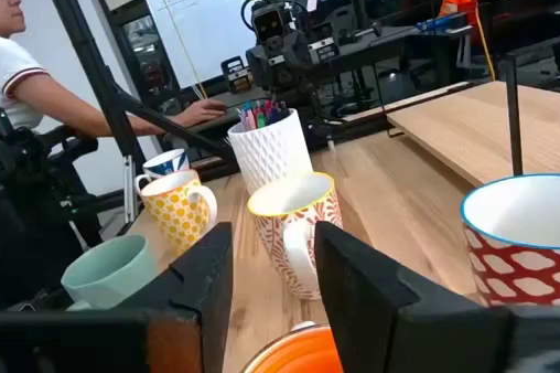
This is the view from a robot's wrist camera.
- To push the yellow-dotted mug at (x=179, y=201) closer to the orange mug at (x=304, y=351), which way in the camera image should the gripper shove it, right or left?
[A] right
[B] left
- A
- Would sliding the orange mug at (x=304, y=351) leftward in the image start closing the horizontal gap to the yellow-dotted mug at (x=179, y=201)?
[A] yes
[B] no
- A
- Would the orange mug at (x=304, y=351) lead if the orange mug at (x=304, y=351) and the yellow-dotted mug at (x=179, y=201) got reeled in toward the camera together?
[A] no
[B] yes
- B
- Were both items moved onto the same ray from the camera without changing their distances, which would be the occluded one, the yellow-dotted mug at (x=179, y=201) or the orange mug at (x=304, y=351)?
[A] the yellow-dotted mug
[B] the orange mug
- A
